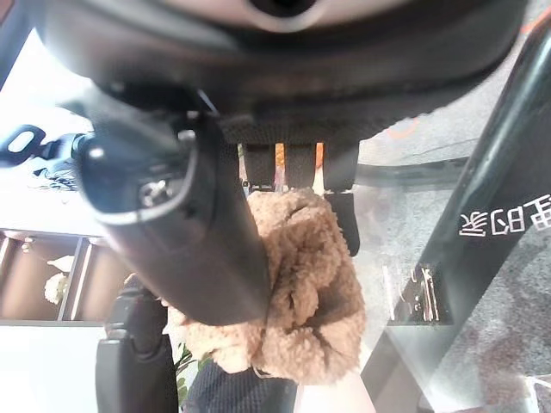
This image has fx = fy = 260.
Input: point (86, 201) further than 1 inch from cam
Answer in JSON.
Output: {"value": true}
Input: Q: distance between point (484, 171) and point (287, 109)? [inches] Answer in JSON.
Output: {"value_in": 10.2}
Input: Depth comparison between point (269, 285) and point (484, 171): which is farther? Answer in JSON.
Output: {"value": "point (484, 171)"}
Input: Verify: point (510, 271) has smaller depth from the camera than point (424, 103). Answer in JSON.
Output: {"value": false}
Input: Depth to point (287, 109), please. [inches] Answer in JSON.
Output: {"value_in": 2.3}
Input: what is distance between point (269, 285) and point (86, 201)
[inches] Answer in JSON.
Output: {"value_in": 2.2}
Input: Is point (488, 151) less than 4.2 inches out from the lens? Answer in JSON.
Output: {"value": false}
